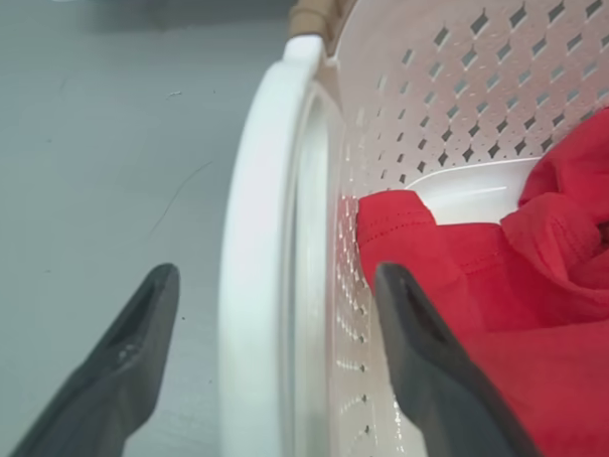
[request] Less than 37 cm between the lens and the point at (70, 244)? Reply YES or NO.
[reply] YES
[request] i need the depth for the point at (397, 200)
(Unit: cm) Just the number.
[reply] 17.7
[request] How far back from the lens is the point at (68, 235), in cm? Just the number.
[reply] 26.2
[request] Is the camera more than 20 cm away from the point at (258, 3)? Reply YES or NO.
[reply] YES
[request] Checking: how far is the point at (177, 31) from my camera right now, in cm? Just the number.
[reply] 29.8
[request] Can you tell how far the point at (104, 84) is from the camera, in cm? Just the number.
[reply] 29.1
